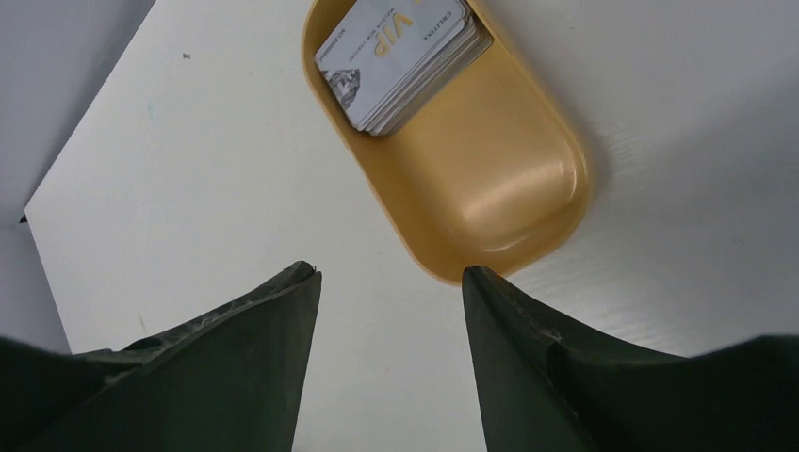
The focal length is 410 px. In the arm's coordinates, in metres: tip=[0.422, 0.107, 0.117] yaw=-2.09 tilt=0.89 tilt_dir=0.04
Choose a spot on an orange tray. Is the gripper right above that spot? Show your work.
Orange tray: at (478, 174)
Spot straight below the gripper: (491, 231)
Offset right in the image: about -0.010 m
Offset up in the image: about 0.033 m
Image right, in the arm's axes = (cos(yaw), sin(yaw)) = (cos(-2.09), sin(-2.09)) = (-0.496, -0.868)
Image up, in the arm's axes = (-sin(yaw), cos(yaw)) = (0.868, -0.496)
Move = offset right * image right + offset up * image up = -0.010 * (-0.496, -0.868) + 0.033 * (0.868, -0.496) = (0.034, -0.008) m
New position = tip + move = (0.422, 0.107) + (0.034, -0.008) = (0.456, 0.099) m
Length of the move = sqrt(0.034^2 + (-0.008)^2) = 0.035 m
Lined up (within 0.02 m)? 0.035 >= 0.02, so no
